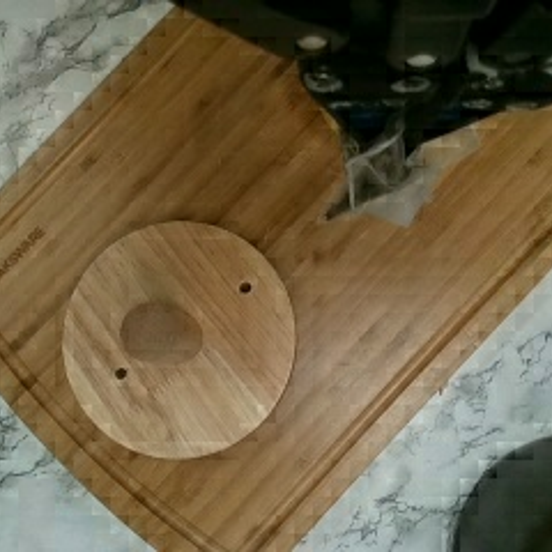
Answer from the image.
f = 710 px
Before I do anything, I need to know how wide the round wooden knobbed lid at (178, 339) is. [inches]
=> 5 in.
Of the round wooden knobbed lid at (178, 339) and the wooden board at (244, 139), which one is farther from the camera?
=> The wooden board.
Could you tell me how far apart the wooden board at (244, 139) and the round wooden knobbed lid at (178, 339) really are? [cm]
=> 15 cm.
